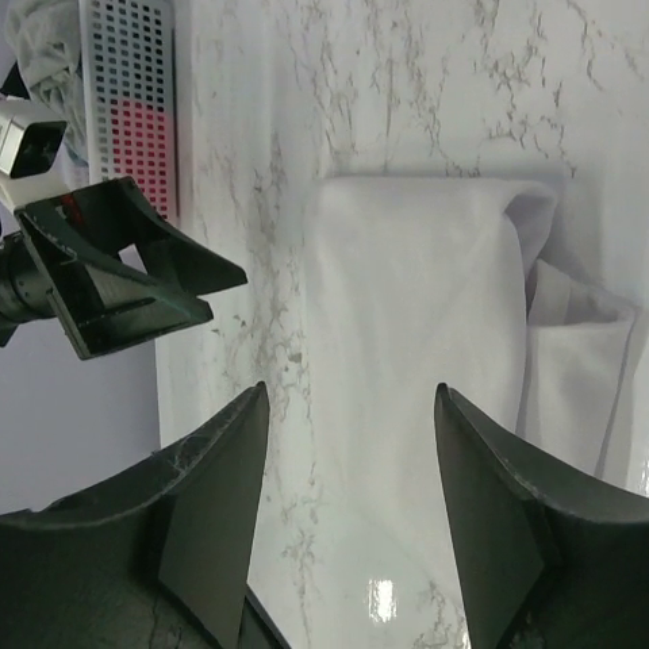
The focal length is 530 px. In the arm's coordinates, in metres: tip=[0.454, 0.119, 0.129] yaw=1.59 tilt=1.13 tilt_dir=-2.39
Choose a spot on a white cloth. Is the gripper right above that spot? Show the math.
White cloth: pixel (418, 262)
Spot straight below the gripper: (561, 358)
Error right in the image ≈ -0.073 m
Error up in the image ≈ 0.036 m
Image right, in the arm's axes = (cos(yaw), sin(yaw)) = (cos(1.59), sin(1.59)) = (-0.019, 1.000)
Image up, in the arm's axes = (-sin(yaw), cos(yaw)) = (-1.000, -0.019)
Move = error right · image right + error up · image up = -0.073 · (-0.019, 1.000) + 0.036 · (-1.000, -0.019) = (-0.035, -0.074) m
Goal = tip + move = (0.454, 0.119) + (-0.035, -0.074) = (0.419, 0.045) m
Distance to move = √((-0.035)² + (-0.074)²) = 0.082 m
Lined up (within 0.02 m)? 0.082 ≥ 0.02, so no
